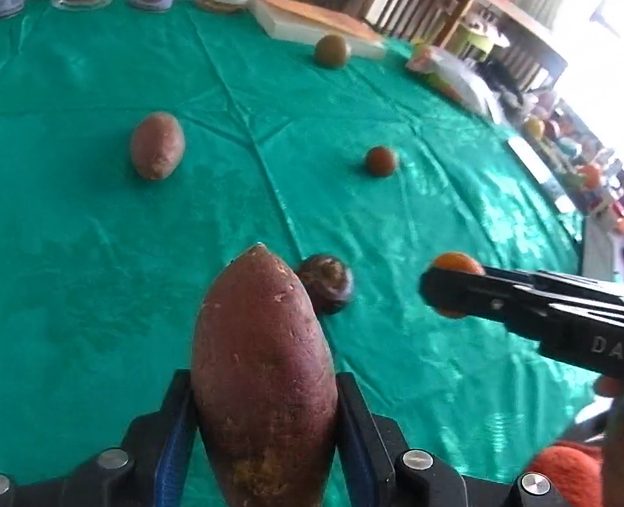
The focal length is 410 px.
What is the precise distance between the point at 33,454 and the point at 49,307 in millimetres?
85

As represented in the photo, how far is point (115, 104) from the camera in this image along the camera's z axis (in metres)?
0.315

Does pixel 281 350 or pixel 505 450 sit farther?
pixel 505 450

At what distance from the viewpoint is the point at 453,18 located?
1776 mm

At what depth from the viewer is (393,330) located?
289 mm

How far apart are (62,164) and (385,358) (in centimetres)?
27.4

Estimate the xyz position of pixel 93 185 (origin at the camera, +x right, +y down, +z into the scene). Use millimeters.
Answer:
(-153, -51, 256)

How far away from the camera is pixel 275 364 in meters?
0.097

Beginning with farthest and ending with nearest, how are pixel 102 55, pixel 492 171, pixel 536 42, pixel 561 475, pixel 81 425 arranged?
pixel 536 42
pixel 492 171
pixel 102 55
pixel 561 475
pixel 81 425

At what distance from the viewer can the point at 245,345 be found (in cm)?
9.8

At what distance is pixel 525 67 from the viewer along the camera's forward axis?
9.081 ft

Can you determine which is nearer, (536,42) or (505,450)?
(505,450)

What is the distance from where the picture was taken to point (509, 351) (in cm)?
33.1

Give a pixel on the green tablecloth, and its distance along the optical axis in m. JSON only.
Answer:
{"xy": [38, 270], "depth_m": 0.203}

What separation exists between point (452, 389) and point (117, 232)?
262mm

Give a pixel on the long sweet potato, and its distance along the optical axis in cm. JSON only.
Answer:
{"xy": [265, 402], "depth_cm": 9.3}

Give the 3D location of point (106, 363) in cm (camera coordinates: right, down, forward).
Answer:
(-10.9, 5.9, 19.2)

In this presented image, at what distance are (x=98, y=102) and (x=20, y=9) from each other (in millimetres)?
272

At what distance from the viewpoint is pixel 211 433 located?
0.310 ft
